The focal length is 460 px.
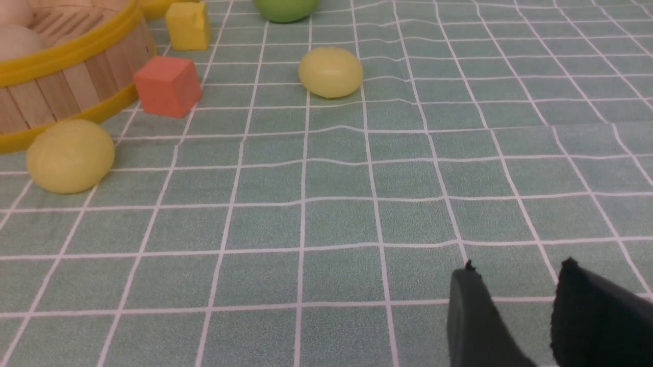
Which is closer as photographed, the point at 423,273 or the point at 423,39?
the point at 423,273

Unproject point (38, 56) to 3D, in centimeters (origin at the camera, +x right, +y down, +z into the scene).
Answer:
(-22.8, -10.3, 35.4)

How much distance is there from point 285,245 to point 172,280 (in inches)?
2.69

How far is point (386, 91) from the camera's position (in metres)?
0.411

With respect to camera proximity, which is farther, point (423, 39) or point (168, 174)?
point (423, 39)

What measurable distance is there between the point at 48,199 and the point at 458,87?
1.129ft

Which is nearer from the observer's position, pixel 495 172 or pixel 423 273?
pixel 423 273

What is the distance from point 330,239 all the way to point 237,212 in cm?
6.8

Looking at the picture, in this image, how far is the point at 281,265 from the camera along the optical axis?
0.267m

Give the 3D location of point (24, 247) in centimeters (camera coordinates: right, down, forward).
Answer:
(-20.5, 3.7, 30.5)

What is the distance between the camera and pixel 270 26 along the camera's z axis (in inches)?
20.70

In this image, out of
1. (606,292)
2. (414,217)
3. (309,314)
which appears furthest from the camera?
(414,217)

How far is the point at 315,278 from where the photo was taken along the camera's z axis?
255mm

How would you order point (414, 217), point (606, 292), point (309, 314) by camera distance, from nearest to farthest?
point (606, 292)
point (309, 314)
point (414, 217)

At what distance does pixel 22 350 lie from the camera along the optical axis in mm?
247

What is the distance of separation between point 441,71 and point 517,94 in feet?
0.240

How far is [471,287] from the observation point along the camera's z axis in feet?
0.326

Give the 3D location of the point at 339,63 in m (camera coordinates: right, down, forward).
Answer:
(0.003, -0.111, 0.401)

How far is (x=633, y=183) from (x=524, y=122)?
0.316ft

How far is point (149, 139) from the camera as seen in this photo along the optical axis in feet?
1.249

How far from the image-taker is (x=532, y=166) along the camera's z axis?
0.330 meters

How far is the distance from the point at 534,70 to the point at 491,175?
0.176m

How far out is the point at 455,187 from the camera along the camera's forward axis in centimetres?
31.4
